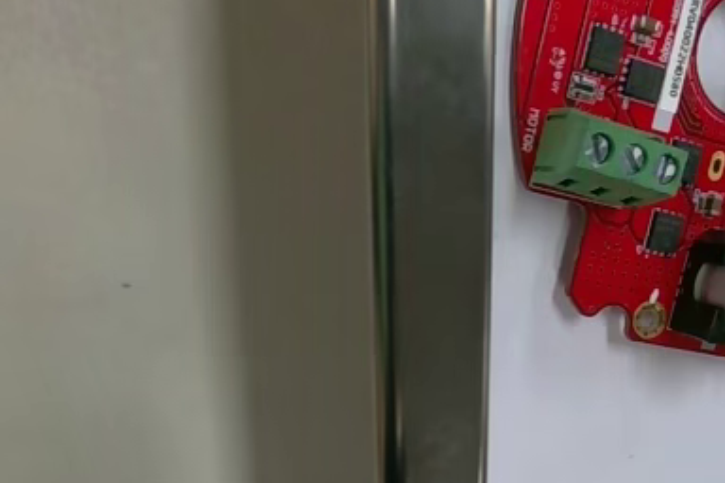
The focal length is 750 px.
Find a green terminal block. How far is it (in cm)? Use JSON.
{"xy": [574, 153], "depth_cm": 13.2}
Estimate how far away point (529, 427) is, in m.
0.164
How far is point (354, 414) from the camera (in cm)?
14.5
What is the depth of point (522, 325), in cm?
15.7
